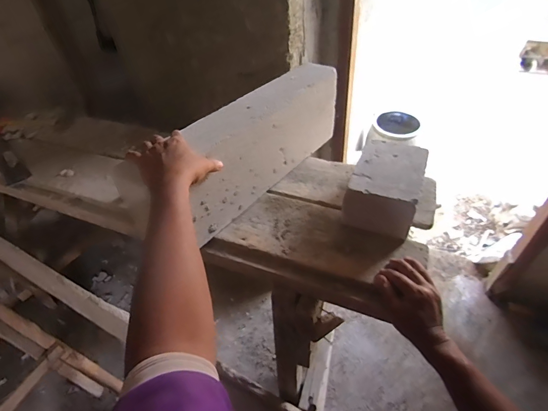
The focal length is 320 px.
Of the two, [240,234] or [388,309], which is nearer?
[388,309]

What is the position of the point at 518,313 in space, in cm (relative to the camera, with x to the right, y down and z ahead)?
(100.5, 44.2, 132.5)

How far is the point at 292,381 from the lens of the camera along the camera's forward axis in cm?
79.1

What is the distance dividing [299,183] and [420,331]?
420 millimetres

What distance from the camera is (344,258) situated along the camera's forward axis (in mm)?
610

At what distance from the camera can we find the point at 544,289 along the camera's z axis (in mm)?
1279

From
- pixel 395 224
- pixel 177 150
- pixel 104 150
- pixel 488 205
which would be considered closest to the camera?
pixel 177 150

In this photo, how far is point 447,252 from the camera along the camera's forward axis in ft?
5.810

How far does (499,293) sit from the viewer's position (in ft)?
4.566

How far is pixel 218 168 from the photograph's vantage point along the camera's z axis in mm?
589

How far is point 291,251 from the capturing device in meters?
0.636

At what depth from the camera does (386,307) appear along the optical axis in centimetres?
53.1

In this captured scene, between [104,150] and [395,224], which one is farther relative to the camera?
[104,150]

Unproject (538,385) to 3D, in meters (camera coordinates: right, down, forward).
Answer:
(0.962, 0.655, 1.175)

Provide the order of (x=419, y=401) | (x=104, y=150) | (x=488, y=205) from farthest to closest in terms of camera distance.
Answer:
1. (x=488, y=205)
2. (x=419, y=401)
3. (x=104, y=150)

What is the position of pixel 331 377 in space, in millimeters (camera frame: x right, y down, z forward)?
(243, 729, 1369)

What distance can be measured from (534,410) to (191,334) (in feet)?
4.753

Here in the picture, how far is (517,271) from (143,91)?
1.669 m

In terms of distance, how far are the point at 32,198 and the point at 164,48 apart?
614 mm

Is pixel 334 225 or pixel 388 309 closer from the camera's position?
pixel 388 309

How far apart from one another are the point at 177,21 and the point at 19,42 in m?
0.888

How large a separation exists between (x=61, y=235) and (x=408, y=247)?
1.785 meters

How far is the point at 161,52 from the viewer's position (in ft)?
3.554
